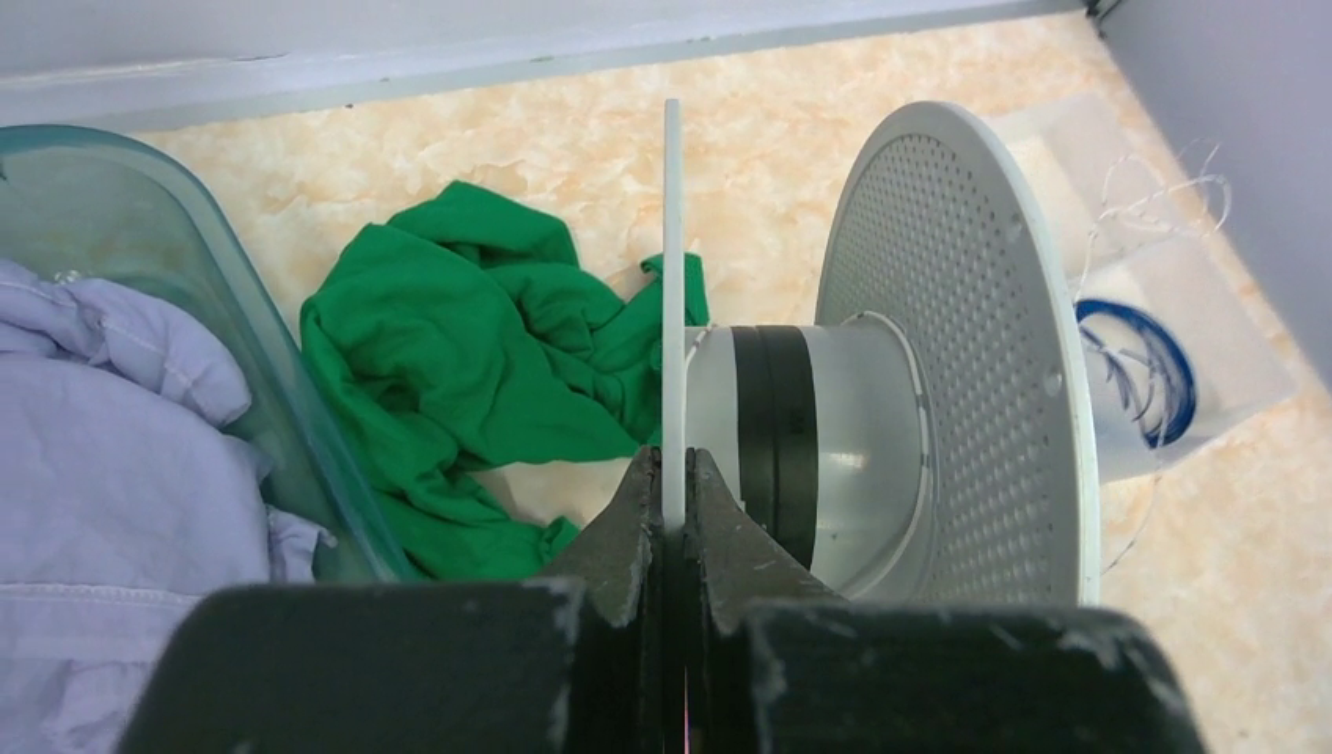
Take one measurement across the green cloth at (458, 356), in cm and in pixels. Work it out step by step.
Physical size ≈ 17.2 cm
Opposite edges: (339, 259), (586, 461)
Size in pixels = sqrt((586 - 339)^2 + (461 - 259)^2) = 319 px
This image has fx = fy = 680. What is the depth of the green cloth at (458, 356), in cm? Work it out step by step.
Distance = focal length * physical size / size in pixels = 680 * 17.2 / 319 = 36.7 cm
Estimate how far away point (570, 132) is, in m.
0.496
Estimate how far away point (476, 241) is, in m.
0.409
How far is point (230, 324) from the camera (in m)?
0.360
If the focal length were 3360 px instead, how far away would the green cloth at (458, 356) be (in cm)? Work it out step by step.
Distance = focal length * physical size / size in pixels = 3360 * 17.2 / 319 = 181.2 cm
